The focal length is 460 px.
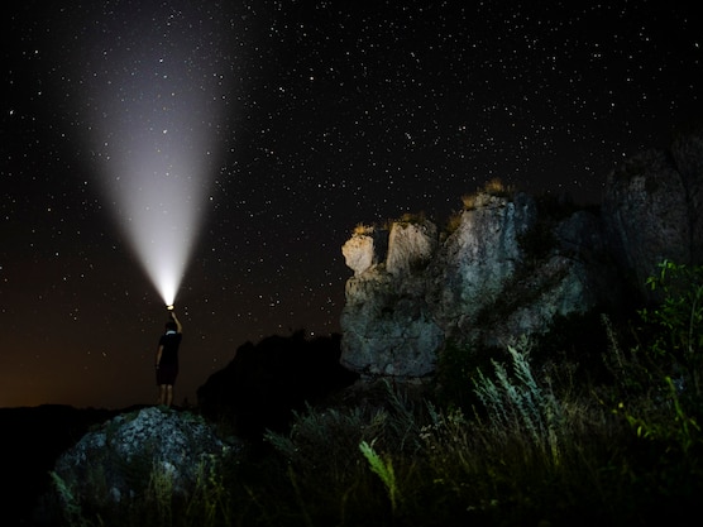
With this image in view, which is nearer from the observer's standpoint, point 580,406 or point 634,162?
point 580,406

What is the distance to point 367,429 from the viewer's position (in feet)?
26.9

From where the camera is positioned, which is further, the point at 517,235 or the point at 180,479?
the point at 517,235

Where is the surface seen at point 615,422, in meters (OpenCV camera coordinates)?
(2.74, 1.66, 4.85)

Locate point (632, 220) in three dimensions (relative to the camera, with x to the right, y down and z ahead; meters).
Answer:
(9.68, -1.48, 16.07)

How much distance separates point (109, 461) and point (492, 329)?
1297 cm

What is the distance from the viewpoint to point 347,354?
22334 millimetres

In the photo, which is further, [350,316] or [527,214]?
[350,316]

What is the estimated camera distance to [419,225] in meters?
22.1

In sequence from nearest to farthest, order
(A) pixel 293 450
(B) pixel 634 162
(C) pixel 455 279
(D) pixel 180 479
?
(A) pixel 293 450, (D) pixel 180 479, (B) pixel 634 162, (C) pixel 455 279

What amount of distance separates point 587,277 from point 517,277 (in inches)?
95.5

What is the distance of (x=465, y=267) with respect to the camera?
755 inches

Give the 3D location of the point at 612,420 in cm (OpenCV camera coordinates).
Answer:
(291, 175, 521)

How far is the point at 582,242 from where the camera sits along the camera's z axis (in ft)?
56.6

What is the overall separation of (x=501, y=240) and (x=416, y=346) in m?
5.88

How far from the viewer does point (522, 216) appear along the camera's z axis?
1871 centimetres

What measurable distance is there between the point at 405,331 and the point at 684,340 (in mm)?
16699

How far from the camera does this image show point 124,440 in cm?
1172

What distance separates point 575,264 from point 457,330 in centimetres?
504

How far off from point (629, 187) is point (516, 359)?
1368 centimetres

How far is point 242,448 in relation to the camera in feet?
40.7

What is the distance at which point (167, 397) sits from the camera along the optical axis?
52.9 ft

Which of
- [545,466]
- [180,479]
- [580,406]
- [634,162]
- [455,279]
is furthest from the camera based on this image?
[455,279]
